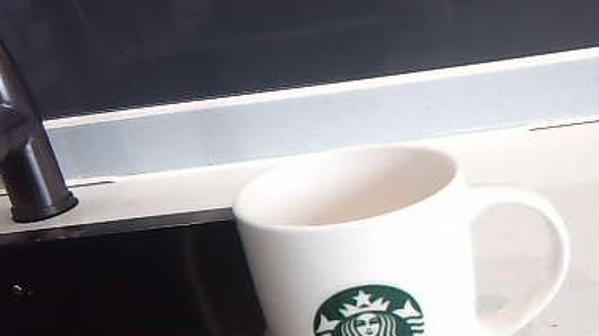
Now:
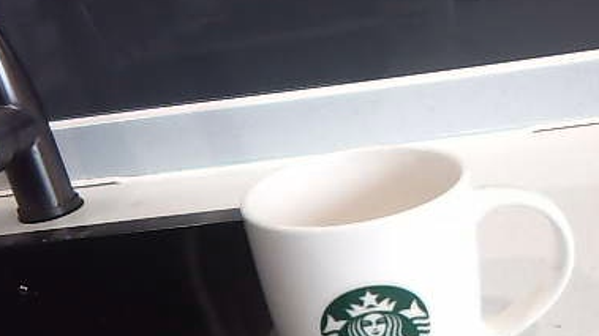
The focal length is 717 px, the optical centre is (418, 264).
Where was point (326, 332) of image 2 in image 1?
[319, 332]
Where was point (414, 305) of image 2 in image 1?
[408, 304]
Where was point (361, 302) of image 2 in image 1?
[354, 301]
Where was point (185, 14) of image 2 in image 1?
[180, 13]
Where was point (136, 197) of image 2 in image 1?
[130, 197]
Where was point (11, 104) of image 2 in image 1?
[5, 103]
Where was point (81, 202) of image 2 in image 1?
[75, 202]
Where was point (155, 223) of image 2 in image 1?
[150, 222]
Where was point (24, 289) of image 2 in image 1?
[18, 289]
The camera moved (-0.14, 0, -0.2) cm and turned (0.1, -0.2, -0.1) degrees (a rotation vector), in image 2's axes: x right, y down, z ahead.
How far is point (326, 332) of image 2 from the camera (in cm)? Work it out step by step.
Same point in image 1: (319, 332)
Lens distortion: small
Corrected for the turn = (319, 332) rotated by (-0.1, 0.2, 0.1) degrees = (321, 333)
Parallax in x = 321 - 326 = -5 px, too small to triangulate
Estimated depth ≈ 25.5 cm
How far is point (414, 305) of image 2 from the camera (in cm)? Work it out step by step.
Same point in image 1: (408, 304)
Lens distortion: small
Corrected for the turn = (408, 304) rotated by (-0.1, 0.2, 0.1) degrees = (410, 305)
Parallax in x = 410 - 414 = -4 px, too small to triangulate
Estimated depth ≈ 25.4 cm
